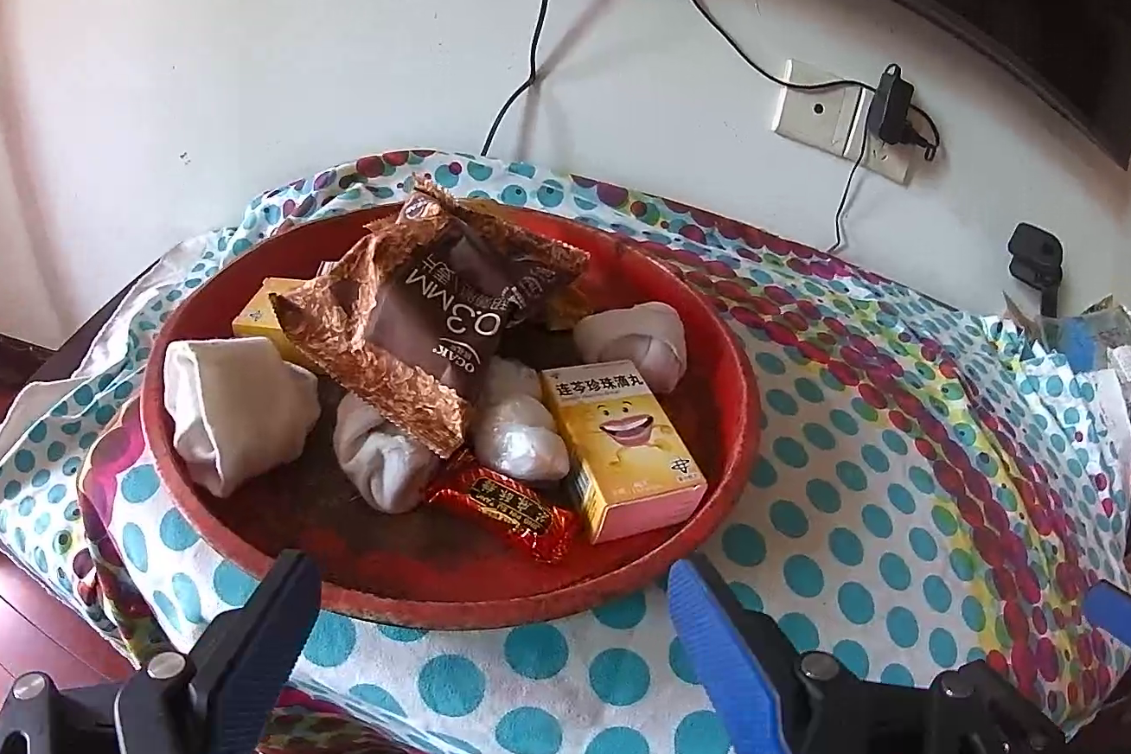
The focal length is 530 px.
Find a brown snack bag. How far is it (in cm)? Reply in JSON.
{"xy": [407, 316], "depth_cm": 22.3}
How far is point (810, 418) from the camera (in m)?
0.303
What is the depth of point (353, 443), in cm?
22.1
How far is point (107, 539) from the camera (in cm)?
23.9
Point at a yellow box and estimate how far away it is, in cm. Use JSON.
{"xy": [633, 476], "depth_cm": 21.7}
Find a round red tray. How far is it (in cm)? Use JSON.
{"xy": [426, 566], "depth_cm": 21.3}
